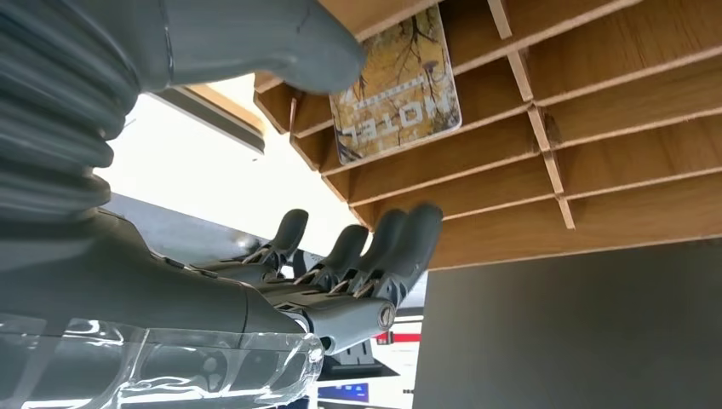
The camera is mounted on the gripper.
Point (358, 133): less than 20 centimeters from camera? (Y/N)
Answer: Y
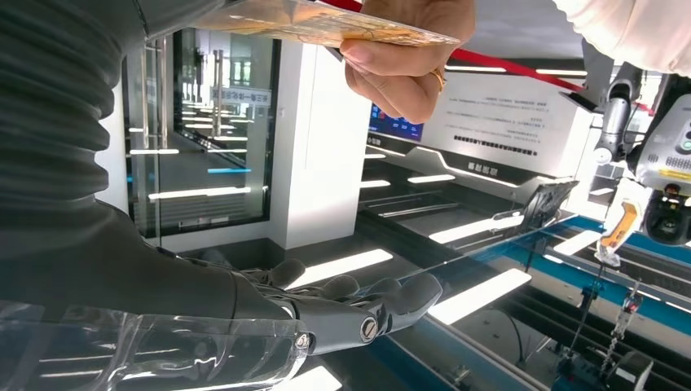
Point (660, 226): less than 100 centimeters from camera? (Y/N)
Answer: N
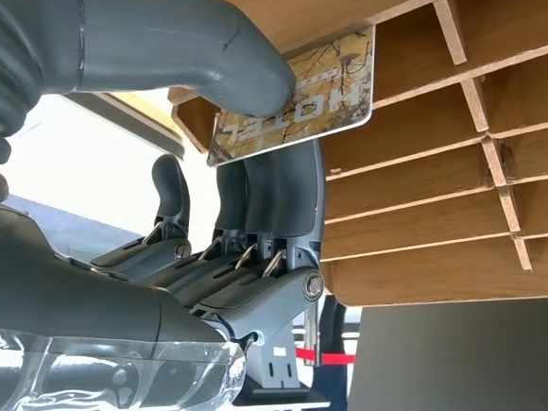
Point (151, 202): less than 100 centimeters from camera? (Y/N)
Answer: Y
